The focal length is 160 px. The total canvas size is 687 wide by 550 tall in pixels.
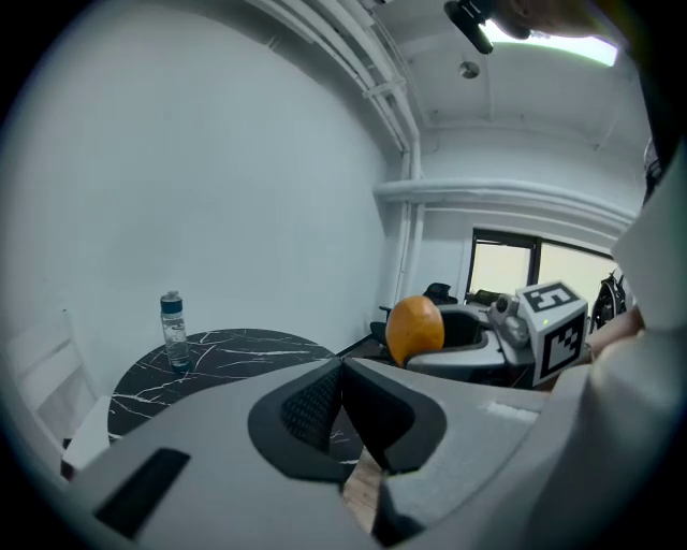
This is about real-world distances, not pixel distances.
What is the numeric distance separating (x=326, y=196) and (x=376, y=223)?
0.900m

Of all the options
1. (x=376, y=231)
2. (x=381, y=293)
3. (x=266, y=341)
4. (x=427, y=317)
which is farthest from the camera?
(x=381, y=293)

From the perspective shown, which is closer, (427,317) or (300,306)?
(427,317)

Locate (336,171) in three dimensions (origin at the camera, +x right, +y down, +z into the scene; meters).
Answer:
(-0.056, -0.927, 1.276)

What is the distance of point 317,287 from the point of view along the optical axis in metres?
1.327

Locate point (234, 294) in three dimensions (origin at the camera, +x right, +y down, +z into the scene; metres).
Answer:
(-0.604, 0.102, 0.804)

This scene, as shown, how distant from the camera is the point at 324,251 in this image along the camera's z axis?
1335 mm

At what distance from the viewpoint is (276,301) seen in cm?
103.5

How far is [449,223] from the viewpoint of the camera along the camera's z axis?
5.777 feet

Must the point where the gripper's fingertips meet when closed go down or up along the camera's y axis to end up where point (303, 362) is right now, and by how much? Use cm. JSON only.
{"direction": "down", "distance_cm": 28.7}

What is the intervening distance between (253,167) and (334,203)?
723 mm

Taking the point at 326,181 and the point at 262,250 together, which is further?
the point at 326,181

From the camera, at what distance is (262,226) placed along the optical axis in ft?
2.885

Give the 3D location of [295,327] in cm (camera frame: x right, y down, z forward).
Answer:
(-36.6, 39.2, 120.2)

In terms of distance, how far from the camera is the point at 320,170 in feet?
3.737

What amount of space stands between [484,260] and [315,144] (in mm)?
2305

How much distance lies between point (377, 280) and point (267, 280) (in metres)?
1.544

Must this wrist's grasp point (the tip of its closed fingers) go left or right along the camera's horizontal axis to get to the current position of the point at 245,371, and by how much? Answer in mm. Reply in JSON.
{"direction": "left", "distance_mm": 346}

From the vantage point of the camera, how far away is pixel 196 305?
640mm

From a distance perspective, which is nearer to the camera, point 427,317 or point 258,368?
point 427,317

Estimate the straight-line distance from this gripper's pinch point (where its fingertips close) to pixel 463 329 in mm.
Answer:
158

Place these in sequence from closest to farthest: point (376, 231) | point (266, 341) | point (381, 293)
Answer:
point (266, 341) < point (376, 231) < point (381, 293)

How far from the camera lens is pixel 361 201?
164.0 centimetres

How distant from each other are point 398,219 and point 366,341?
178.1 cm

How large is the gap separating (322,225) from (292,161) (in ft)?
1.707

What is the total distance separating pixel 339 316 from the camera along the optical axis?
164.2cm

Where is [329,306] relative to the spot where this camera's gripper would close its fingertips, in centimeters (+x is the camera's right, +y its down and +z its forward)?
(-13.7, 22.6, 137.3)
